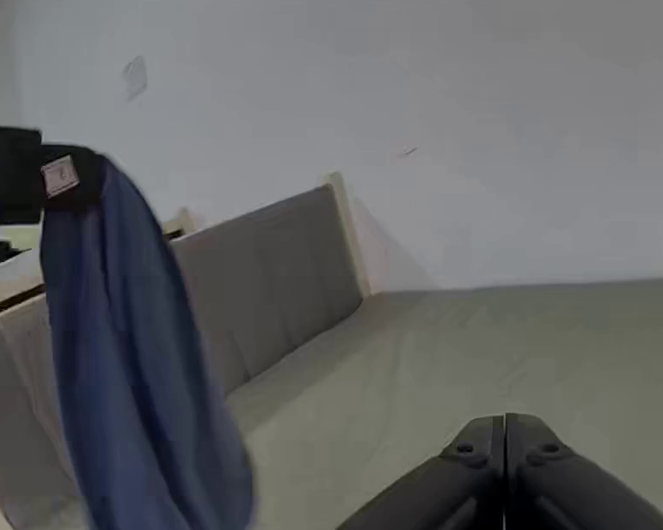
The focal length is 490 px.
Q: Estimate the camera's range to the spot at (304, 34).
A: around 137 centimeters
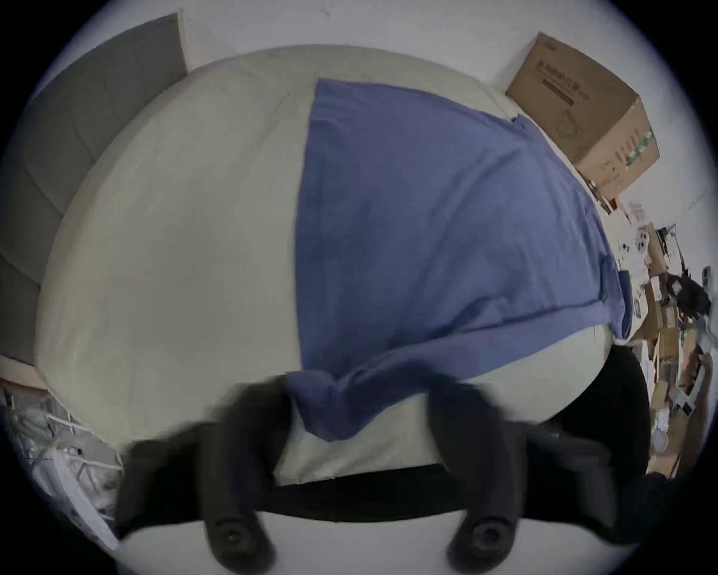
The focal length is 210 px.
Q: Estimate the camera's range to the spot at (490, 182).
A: around 21 centimeters
